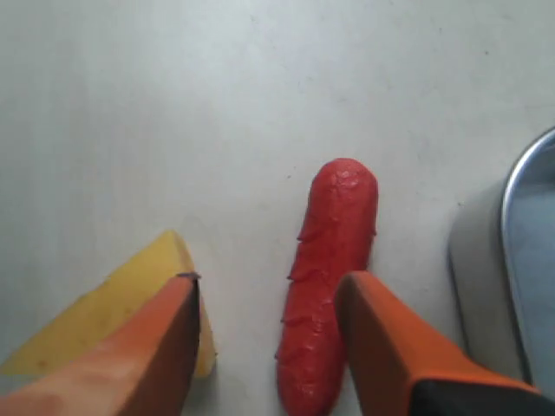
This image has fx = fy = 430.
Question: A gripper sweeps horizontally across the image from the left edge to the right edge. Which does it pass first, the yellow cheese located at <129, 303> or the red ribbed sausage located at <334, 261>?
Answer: the yellow cheese

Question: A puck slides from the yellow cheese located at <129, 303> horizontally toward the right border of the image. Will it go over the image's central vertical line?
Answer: yes

